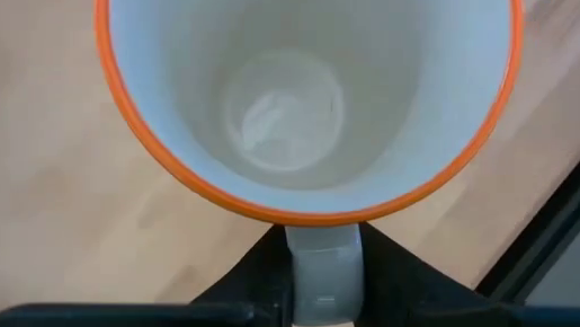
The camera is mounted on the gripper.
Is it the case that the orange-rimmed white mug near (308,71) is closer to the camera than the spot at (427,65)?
No.
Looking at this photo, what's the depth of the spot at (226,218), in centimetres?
Roughly 21.2 cm.
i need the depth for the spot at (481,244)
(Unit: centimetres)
Roughly 23.5 cm.
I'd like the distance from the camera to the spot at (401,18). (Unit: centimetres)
Roughly 9.9 cm.
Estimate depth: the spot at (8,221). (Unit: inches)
Roughly 7.7 in.
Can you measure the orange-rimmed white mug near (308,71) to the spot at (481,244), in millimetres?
Roughly 178 mm.
